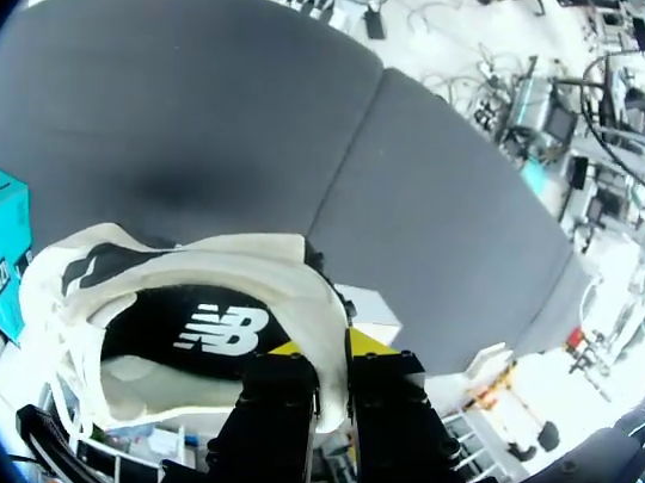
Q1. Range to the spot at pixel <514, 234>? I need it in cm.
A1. 53.7

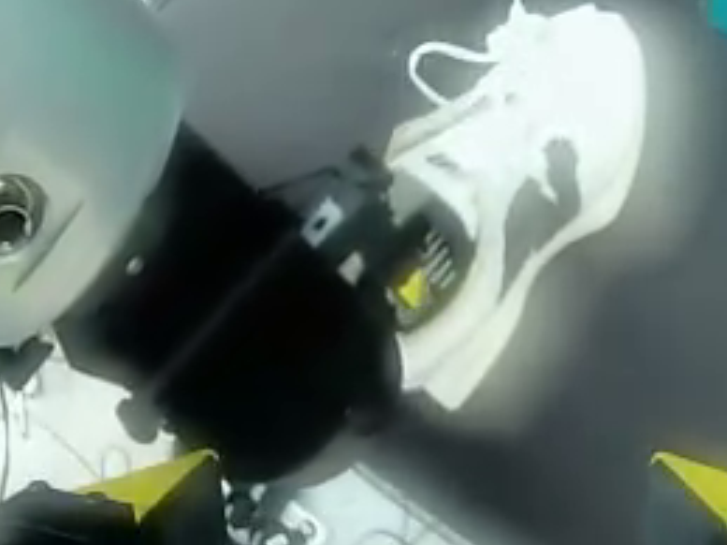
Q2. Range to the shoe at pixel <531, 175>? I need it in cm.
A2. 28.1

